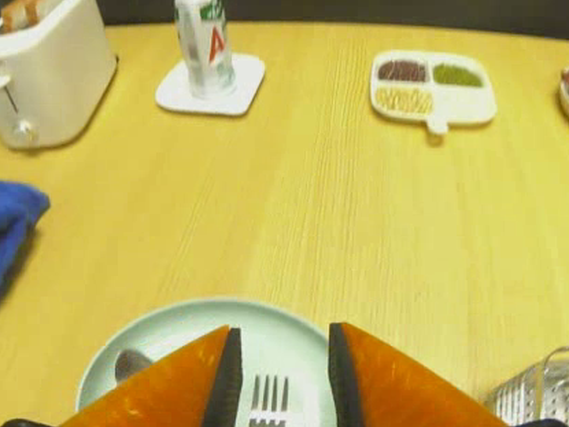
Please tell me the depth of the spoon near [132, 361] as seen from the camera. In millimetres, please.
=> 295 millimetres
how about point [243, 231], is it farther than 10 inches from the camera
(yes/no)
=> yes
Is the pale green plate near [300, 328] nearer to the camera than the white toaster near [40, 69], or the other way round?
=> the pale green plate
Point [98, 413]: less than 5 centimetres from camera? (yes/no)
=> no
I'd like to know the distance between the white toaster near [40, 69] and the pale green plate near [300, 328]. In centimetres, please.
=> 37.7 centimetres
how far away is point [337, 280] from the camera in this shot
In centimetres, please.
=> 36.4 centimetres
